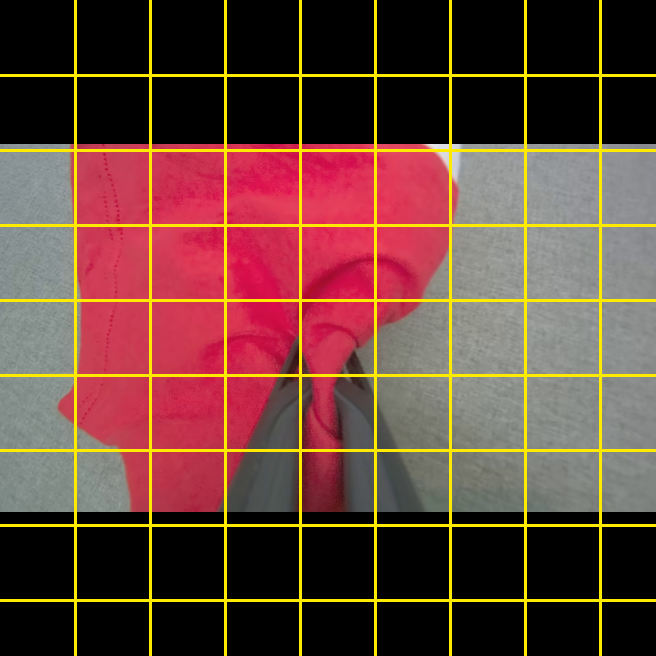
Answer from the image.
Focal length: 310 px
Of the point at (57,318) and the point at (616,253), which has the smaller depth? point at (616,253)
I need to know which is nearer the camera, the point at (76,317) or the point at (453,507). point at (453,507)
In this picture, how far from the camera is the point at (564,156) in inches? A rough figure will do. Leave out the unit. 7
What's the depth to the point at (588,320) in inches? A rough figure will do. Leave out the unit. 5
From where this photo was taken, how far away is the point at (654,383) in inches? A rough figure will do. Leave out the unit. 5
